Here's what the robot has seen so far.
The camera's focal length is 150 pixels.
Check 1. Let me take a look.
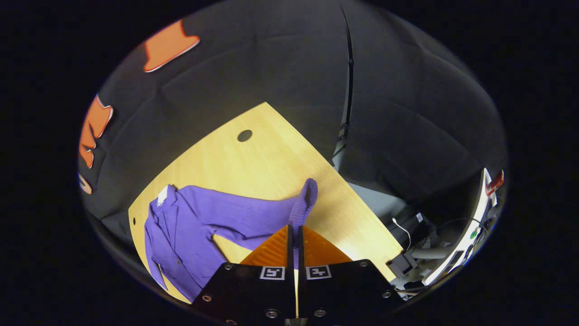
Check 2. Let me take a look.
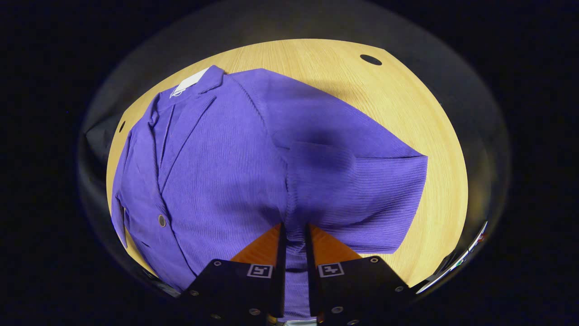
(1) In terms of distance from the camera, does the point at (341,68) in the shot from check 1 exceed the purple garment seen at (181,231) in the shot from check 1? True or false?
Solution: true
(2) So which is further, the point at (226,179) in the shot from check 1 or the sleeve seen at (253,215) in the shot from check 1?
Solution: the point at (226,179) in the shot from check 1
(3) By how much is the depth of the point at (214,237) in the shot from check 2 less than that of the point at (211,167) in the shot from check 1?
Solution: 28.8 cm
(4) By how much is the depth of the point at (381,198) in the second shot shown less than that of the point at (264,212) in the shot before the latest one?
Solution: 17.7 cm
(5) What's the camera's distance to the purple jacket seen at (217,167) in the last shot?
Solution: 15.8 cm
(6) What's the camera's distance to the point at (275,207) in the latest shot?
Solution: 14.4 cm
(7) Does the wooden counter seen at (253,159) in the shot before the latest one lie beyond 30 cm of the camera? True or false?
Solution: true
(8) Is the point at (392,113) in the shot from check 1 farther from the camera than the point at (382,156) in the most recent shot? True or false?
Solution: true
